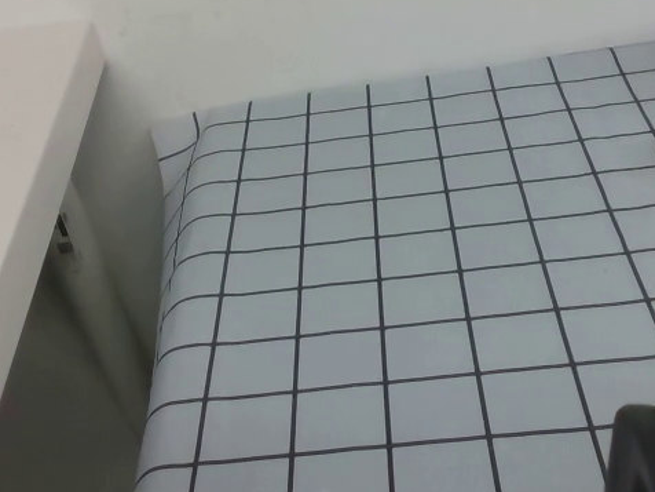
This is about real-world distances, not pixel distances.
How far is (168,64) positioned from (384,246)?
0.900 ft

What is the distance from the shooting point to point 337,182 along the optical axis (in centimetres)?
60.5

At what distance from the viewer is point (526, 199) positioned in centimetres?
55.6

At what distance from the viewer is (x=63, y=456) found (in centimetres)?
100.1

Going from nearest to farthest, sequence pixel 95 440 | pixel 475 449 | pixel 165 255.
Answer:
1. pixel 475 449
2. pixel 165 255
3. pixel 95 440

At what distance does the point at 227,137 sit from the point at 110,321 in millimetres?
241

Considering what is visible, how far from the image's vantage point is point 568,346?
450mm

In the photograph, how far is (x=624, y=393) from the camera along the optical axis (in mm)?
421

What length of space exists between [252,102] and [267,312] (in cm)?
26.1

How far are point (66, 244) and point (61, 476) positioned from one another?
428mm

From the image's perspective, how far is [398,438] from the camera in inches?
16.60

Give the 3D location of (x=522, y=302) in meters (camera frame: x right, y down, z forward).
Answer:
(0.113, 0.033, 0.482)

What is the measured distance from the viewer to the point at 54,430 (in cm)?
96.8

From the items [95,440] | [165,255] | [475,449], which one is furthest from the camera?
[95,440]

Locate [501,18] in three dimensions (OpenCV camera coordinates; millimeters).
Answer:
(140, -183, 673)

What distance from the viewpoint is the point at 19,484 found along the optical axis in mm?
1042

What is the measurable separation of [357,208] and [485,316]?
0.139 meters

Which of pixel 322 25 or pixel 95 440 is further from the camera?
pixel 95 440

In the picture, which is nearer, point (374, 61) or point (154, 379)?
point (154, 379)

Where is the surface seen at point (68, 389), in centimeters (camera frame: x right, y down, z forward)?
(-27.9, 15.5, 91.6)

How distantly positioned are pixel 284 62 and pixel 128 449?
52.1 cm

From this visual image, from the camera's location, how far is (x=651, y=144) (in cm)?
58.0
